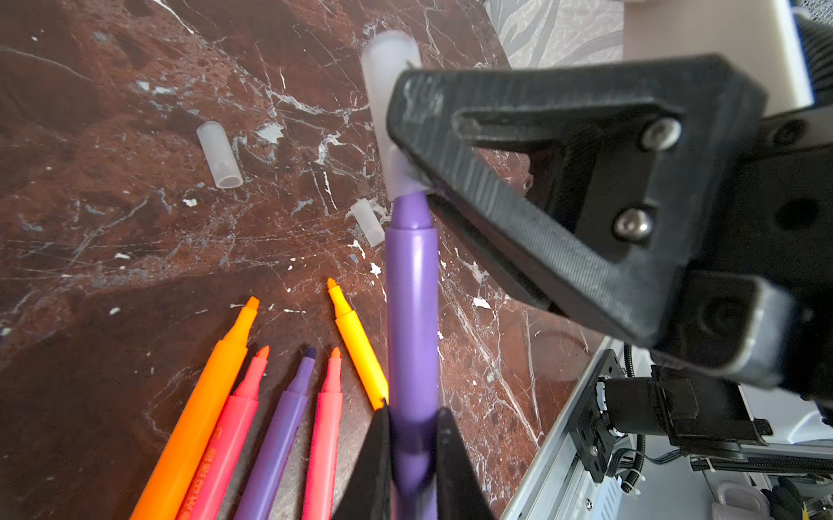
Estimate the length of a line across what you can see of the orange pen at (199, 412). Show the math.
Physical span ≈ 1.6 cm
Edge pixels: (185, 405), (216, 420)
Span in the image = √((216 - 185)² + (420 - 405)²) = 34 px
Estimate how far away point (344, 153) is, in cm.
25.7
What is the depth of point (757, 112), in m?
0.07
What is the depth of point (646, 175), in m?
0.07
